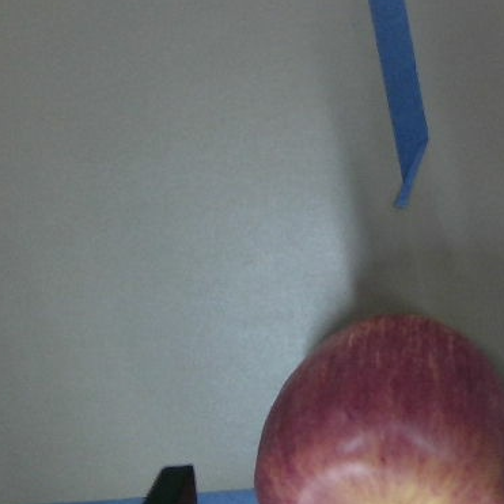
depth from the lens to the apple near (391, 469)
0.158 metres
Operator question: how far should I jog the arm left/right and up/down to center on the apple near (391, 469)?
Right by 0.002 metres and up by 0.003 metres
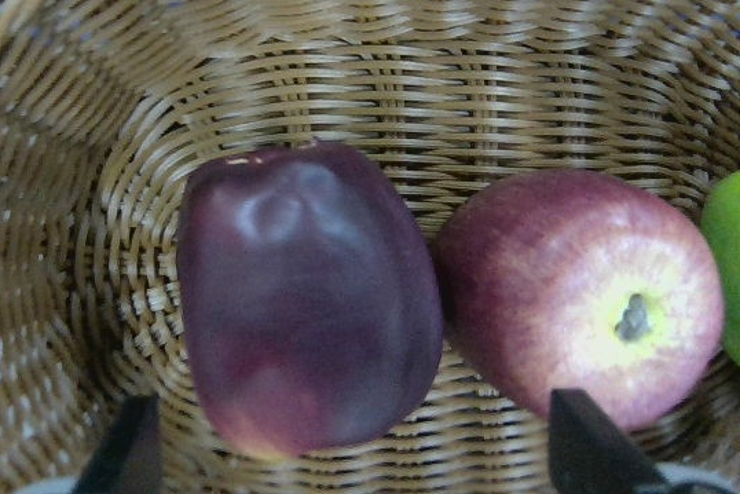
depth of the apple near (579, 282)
0.163 metres
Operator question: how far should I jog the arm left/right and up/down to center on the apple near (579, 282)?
Right by 0.059 metres and up by 0.030 metres
